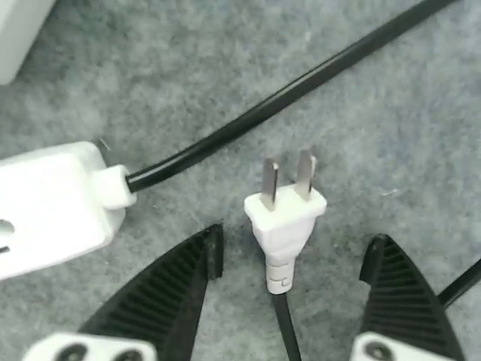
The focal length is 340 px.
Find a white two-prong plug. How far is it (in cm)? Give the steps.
Position in the image: (285, 213)
Endpoints: (253, 232), (323, 214)
Size in the image = √((323 − 253)² + (232 − 214)²) = 72 px
Physical size ≈ 2.3 cm
Distance = focal length × physical size ÷ size in the image = 340 × 2.3 ÷ 72 = 10.9 cm
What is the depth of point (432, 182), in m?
0.118
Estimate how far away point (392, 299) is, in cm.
9.2
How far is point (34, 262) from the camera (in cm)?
9.2
